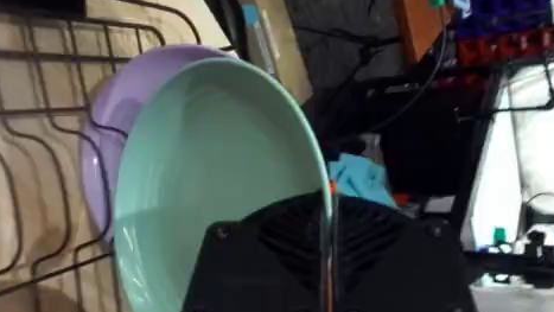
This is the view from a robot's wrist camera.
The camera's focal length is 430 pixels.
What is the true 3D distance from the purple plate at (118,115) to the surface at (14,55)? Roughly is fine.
7 centimeters
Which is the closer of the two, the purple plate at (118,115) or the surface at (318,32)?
The purple plate at (118,115)
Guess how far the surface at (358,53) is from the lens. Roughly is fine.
295 centimeters
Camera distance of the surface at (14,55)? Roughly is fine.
31 centimeters
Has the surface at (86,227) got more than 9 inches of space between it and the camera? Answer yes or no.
Yes
